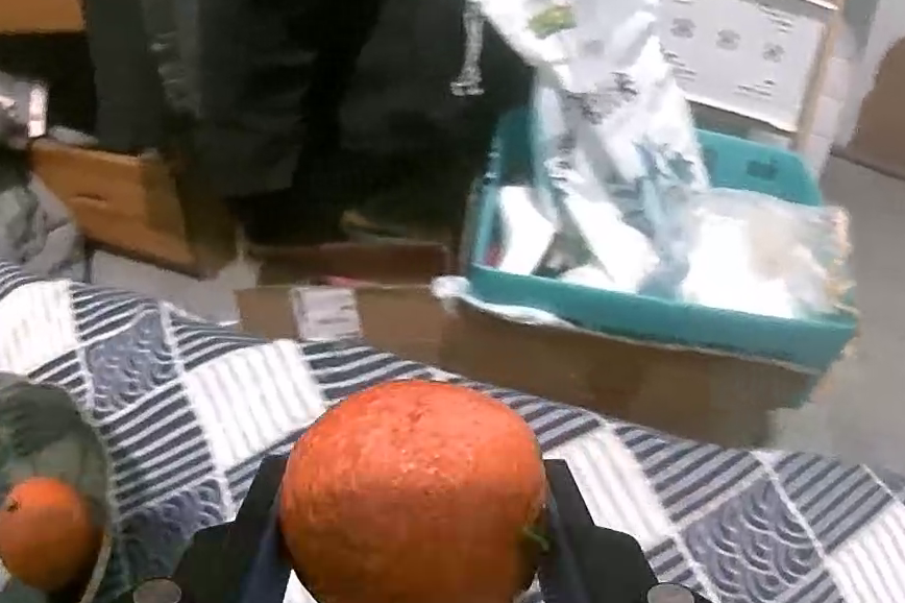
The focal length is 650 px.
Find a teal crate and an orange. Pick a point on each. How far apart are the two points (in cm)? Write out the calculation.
Teal crate: at (743, 165), depth ≈ 64.7 cm
Orange: at (414, 495), depth ≈ 9.3 cm
Difference in the image plane ≈ 42.3 cm
Depth difference = 64.7 - 9.3 = 55.4 cm
Straight-line distance = √(difference in the image plane² + depth difference²) = √(42.3² + 55.4²) = 69.7 cm
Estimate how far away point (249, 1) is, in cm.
50.0
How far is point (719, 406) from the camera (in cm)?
56.1
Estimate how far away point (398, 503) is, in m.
0.093
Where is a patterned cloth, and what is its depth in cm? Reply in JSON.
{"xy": [796, 541], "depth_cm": 31.7}
